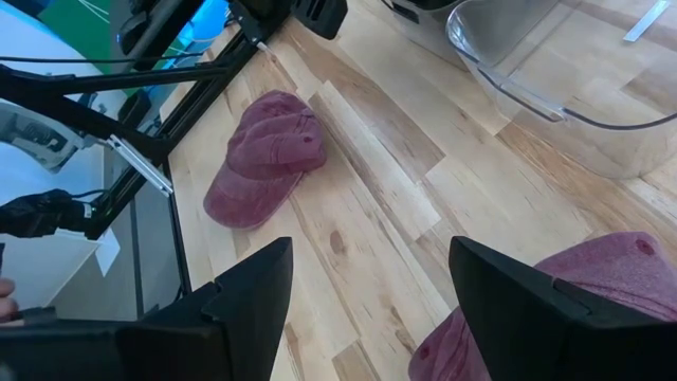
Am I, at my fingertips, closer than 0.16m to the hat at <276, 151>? No.
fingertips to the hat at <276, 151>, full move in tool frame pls 0.094m to the left; 0.046m down; 0.310m forward.
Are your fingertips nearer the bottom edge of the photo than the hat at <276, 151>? Yes.
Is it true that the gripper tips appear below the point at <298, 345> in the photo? No.
